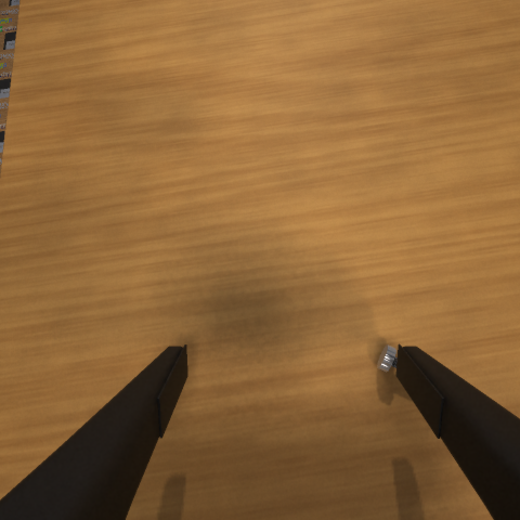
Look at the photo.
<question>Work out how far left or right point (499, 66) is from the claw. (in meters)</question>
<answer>right 0.14 meters</answer>
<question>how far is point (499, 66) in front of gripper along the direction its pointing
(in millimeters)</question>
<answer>112 millimeters</answer>
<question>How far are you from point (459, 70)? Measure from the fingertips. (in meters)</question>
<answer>0.21 meters</answer>
